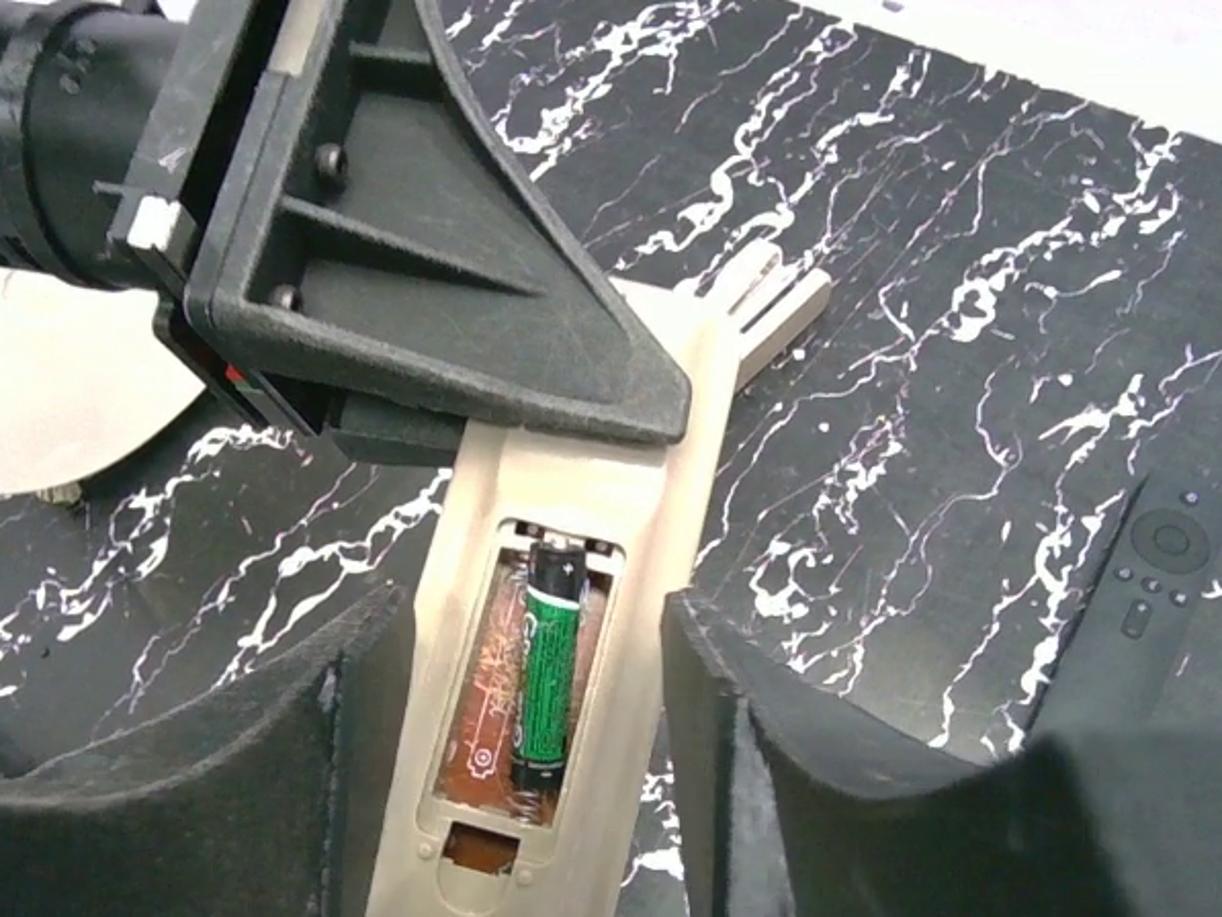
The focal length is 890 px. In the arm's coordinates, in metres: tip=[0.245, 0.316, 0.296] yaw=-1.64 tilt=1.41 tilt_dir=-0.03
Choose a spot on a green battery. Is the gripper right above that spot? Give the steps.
Green battery: pixel (555, 561)
Spot straight below the gripper: (536, 612)
Offset right in the picture: about 0.004 m
Offset up in the picture: about 0.008 m
Picture right, in the arm's axes = (cos(yaw), sin(yaw)) = (cos(-1.64), sin(-1.64)) = (-0.069, -0.998)
Picture up, in the arm's axes = (-sin(yaw), cos(yaw)) = (0.998, -0.069)
Move = offset right * picture right + offset up * picture up = 0.004 * (-0.069, -0.998) + 0.008 * (0.998, -0.069) = (0.008, -0.005) m
Goal = tip + move = (0.245, 0.316) + (0.008, -0.005) = (0.253, 0.311) m
Length of the move = sqrt(0.008^2 + (-0.005)^2) = 0.009 m
Lined up (within 0.02 m)? 0.009 < 0.02, so yes
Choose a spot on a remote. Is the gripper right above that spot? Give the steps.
Remote: pixel (1122, 649)
Spot straight below the gripper: (536, 612)
Offset right in the picture: about 0.196 m
Offset up in the picture: about 0.074 m (measured parallel to the ground, though from here the point appears below the landing spot)
Picture right, in the arm's axes = (cos(yaw), sin(yaw)) = (cos(-1.64), sin(-1.64)) = (-0.069, -0.998)
Picture up, in the arm's axes = (-sin(yaw), cos(yaw)) = (0.998, -0.069)
Move = offset right * picture right + offset up * picture up = 0.196 * (-0.069, -0.998) + 0.074 * (0.998, -0.069) = (0.060, -0.201) m
Goal = tip + move = (0.245, 0.316) + (0.060, -0.201) = (0.305, 0.115) m
Length of the move = sqrt(0.060^2 + (-0.201)^2) = 0.210 m
Lined up (within 0.02 m)? 0.210 >= 0.02, so no
